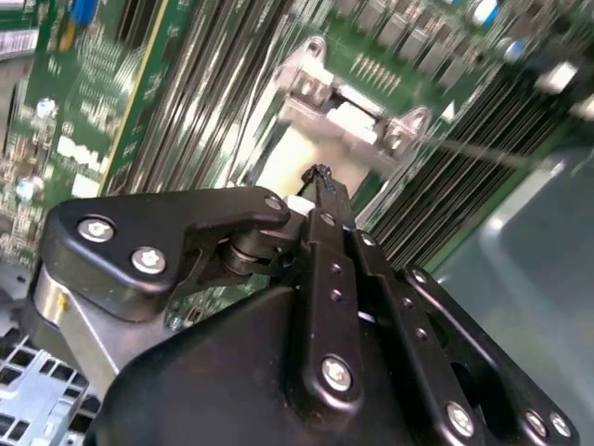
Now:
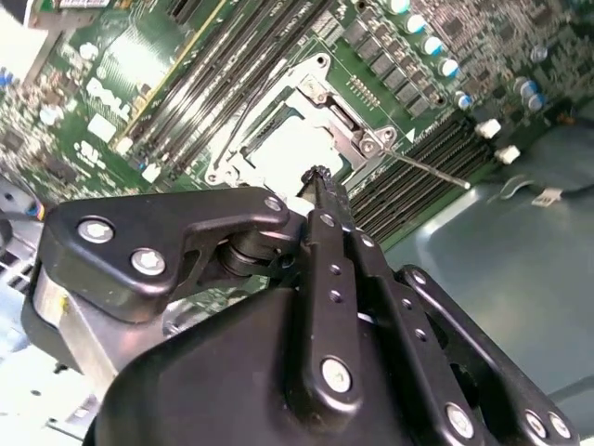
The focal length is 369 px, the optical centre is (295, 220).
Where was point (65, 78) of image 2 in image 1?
[32, 144]
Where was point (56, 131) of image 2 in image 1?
[41, 203]
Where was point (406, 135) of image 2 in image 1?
[444, 112]
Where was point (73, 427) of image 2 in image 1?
out of view
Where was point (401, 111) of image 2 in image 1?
[429, 86]
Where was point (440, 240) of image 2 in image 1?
[513, 233]
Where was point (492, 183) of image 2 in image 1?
[573, 148]
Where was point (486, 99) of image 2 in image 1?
[544, 40]
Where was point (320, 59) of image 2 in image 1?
[312, 46]
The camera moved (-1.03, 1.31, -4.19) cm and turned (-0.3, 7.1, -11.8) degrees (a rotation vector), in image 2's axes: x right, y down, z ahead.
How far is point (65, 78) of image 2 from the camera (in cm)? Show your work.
In image 1: (32, 144)
Lens distortion: small
Without the rotation = (32, 144) rotated by (0.3, -7.1, 11.8) degrees = (-20, 71)
Disparity in x = -20 - 65 = -85 px
Pixels from centre = -20 - 295 = -315 px
Depth = (focal length × move right - pixels from centre × move ahead) / disparity = (369 × (-1.03) - (-315) × (-4.19)) / (-85) = (-380.07 - 1319.85) / (-85) = -1699.92 / (-85) = 20.0 cm
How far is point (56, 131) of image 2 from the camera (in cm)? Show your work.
In image 1: (41, 203)
Lens distortion: small
Without the rotation = (41, 203) rotated by (0.3, -7.1, 11.8) degrees = (-23, 137)
Disparity in x = -23 - 56 = -79 px
Pixels from centre = -23 - 295 = -318 px
Depth = (focal length × move right - pixels from centre × move ahead) / disparity = (369 × (-1.03) - (-318) × (-4.19)) / (-79) = (-380.07 - 1332.42) / (-79) = -1712.49 / (-79) = 21.7 cm
